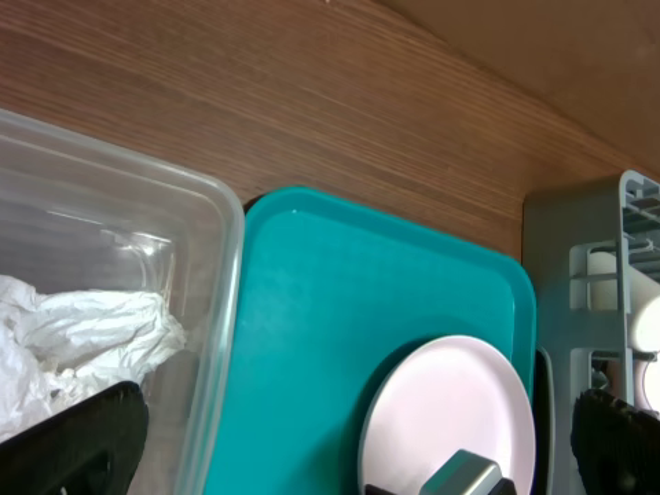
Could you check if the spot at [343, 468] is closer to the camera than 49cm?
yes
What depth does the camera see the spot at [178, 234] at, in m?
Relative to the camera, the spot at [178, 234] sits at a depth of 0.290m.
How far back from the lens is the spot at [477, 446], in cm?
The estimated depth of the spot at [477, 446] from the camera is 38.2cm.
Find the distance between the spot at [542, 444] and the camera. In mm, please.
From where the picture was taken, the spot at [542, 444] is about 392mm away.
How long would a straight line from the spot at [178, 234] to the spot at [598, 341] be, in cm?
Straight-line distance, the spot at [178, 234] to the spot at [598, 341]: 35.2cm.
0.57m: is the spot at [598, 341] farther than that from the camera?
no
